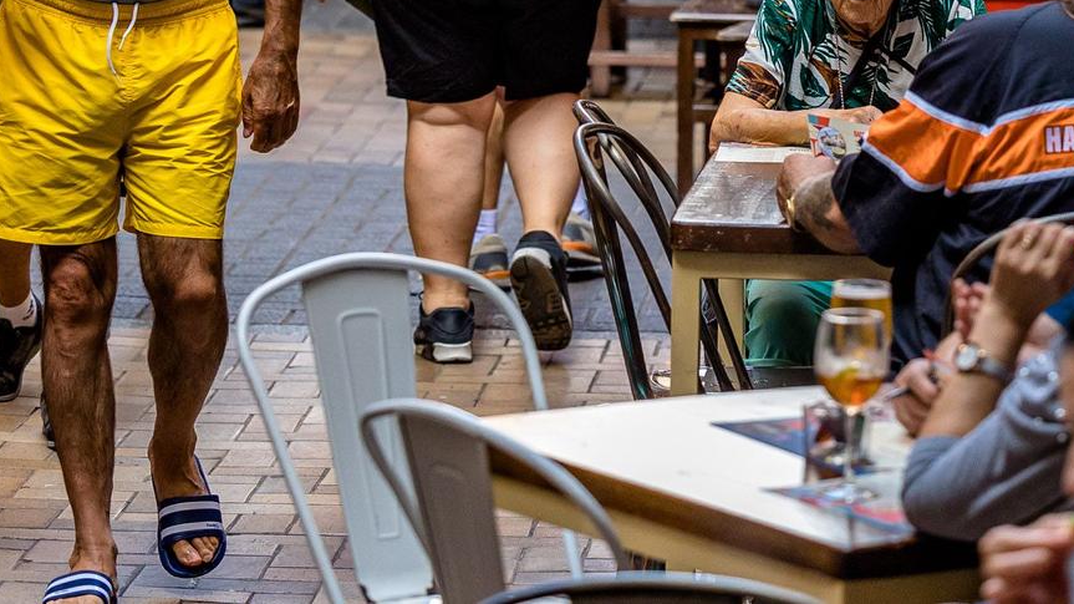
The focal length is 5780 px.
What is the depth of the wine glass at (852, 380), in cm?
748.9
